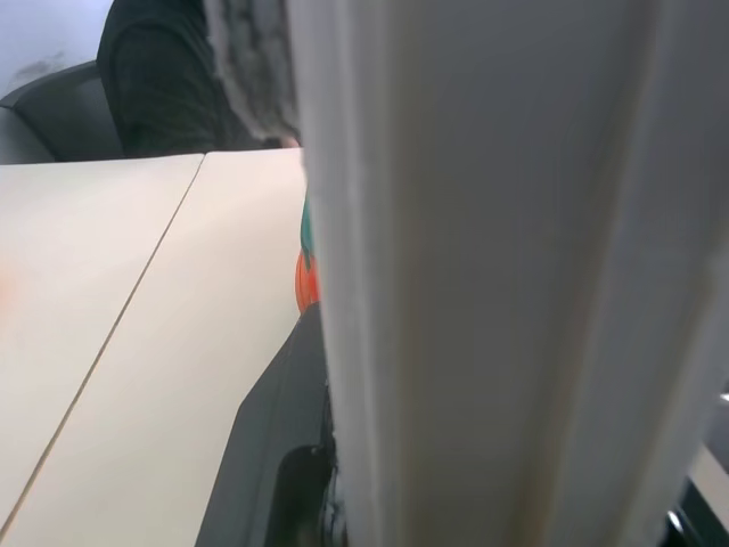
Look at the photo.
Work out how much farther the surface at x=237, y=432 lies from the camera than the surface at x=607, y=32 does.
Answer: 0.8 inches
Let me know the depth of the surface at x=254, y=456.
a) 0.9 inches b) 2.5 inches c) 1.5 inches d) 0.6 inches
Answer: b
Quick sanity check: the surface at x=17, y=343 more than 9 inches out from the camera?
a) Yes b) No
Answer: a
quick q: the surface at x=606, y=244 under 4.2 inches from the cam?
a) Yes b) No
Answer: a
Distance from the surface at x=606, y=244 to the surface at x=254, y=456?
a) 2.1 inches b) 3.0 inches c) 1.4 inches
Answer: a
So how far away from us is the surface at x=395, y=405 in this picture?
a) 2.4 inches b) 5.0 inches
Answer: a
So how far away from us is the surface at x=498, y=339 in this picture?
a) 2.2 inches b) 4.0 inches
Answer: a
